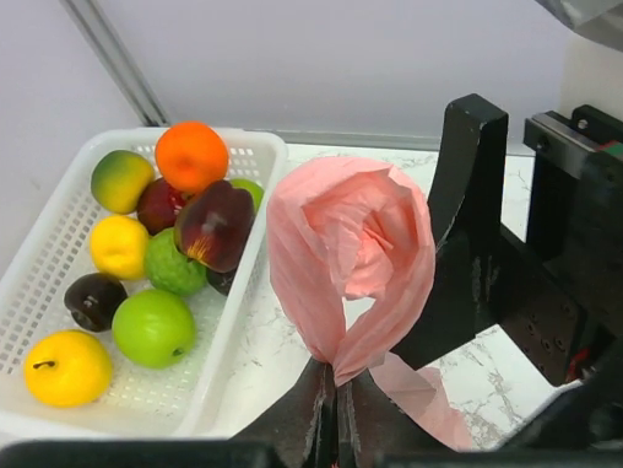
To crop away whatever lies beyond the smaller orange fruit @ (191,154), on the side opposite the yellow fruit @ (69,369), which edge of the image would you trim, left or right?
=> right
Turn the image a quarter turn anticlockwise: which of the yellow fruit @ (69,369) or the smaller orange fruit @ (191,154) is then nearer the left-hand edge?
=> the smaller orange fruit
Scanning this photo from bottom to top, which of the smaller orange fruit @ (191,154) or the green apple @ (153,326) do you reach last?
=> the smaller orange fruit
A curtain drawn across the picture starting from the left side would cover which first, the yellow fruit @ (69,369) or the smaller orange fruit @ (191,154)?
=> the yellow fruit
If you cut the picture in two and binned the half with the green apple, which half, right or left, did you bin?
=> left
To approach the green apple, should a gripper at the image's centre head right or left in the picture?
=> left
